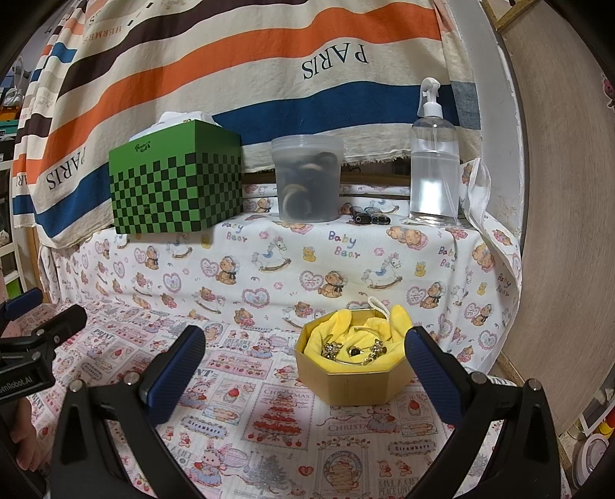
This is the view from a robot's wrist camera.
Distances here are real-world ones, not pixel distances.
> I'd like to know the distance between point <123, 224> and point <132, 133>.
174mm
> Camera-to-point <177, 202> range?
244mm
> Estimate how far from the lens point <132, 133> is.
284mm
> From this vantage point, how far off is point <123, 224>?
267mm
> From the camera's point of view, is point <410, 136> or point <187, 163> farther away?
point <410, 136>
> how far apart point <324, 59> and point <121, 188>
345mm
